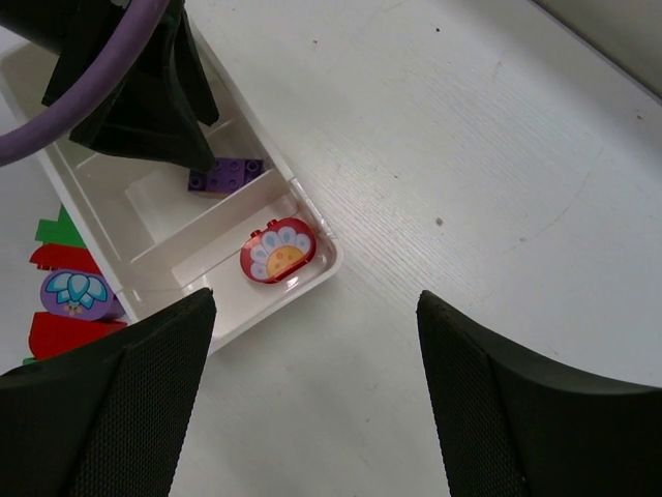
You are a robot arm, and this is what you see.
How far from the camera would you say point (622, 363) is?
Approximately 13.3 inches.
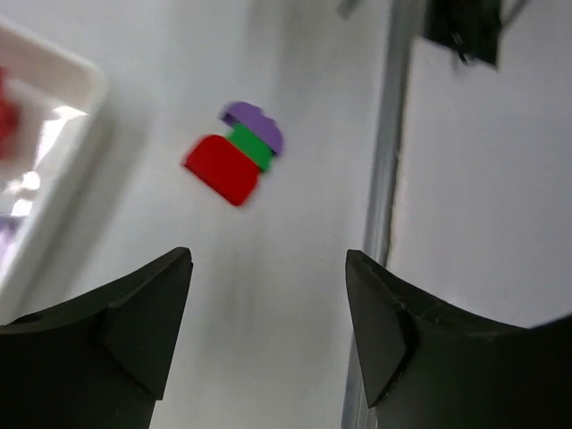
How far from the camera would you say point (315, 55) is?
Approximately 14.1 inches.
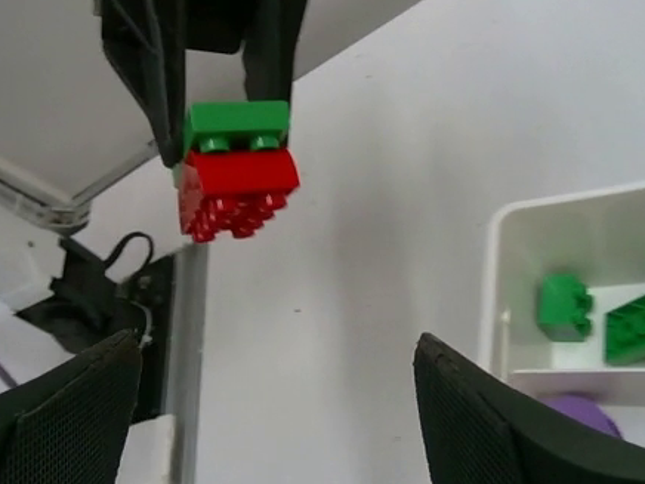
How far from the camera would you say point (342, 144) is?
Approximately 23.6 inches.
